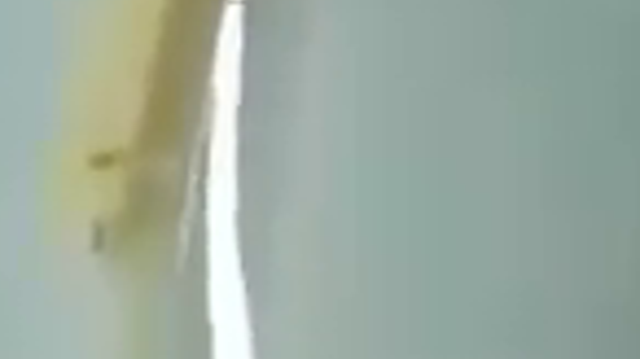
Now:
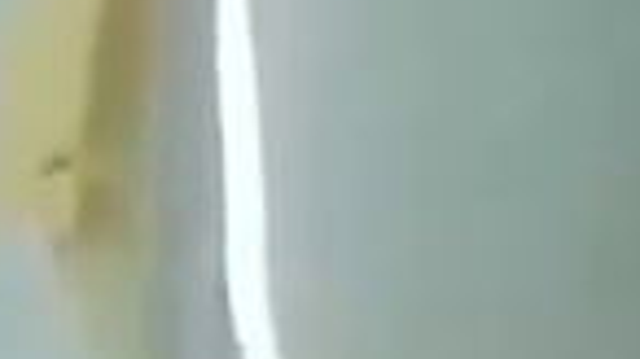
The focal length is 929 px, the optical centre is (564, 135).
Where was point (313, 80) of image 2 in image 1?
[349, 112]
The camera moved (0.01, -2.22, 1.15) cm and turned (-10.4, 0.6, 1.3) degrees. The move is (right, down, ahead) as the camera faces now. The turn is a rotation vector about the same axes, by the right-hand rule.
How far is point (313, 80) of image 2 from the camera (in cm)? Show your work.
Match in image 1: (349, 112)
Lens distortion: too large to triangulate
Depth by eye ≈ 13.9 cm
